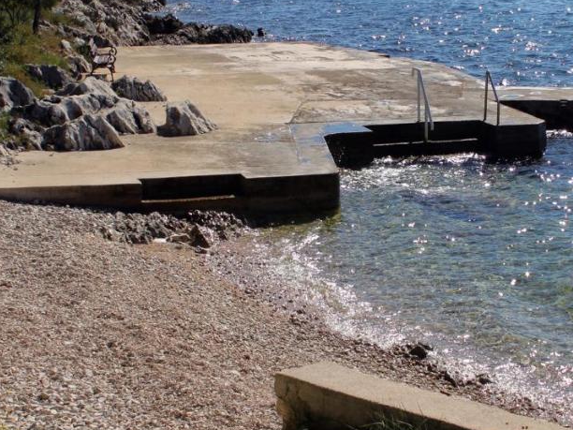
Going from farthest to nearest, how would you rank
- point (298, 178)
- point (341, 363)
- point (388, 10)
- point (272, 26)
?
point (388, 10)
point (272, 26)
point (298, 178)
point (341, 363)

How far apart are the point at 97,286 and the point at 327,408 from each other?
4.95 metres

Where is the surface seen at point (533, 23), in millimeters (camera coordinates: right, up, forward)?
(11068, 8573, 48934)

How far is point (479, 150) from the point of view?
2207 centimetres

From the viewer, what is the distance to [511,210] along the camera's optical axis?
18184mm

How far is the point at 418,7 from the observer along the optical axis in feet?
181

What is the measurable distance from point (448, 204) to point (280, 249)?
389 cm

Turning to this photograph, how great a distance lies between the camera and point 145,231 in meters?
15.6

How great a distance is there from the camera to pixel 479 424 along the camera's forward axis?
7.32 meters

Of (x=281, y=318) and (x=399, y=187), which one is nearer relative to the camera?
(x=281, y=318)

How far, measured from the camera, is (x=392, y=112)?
22.7 metres

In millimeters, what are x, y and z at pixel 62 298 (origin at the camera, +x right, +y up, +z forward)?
(-2328, -864, 11742)

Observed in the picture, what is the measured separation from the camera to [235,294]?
13540 mm

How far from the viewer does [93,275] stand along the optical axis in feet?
41.6

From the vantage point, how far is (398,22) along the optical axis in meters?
48.3

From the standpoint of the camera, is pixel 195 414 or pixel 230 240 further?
pixel 230 240

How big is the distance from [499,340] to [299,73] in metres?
15.7

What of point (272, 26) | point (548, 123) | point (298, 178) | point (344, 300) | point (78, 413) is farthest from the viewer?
point (272, 26)

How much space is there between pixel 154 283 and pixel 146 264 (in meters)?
0.89

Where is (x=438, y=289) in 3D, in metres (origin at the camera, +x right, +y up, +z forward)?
(1.97, -0.97, 14.26)

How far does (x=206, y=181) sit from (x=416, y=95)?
30.0 ft

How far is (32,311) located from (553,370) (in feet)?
17.8
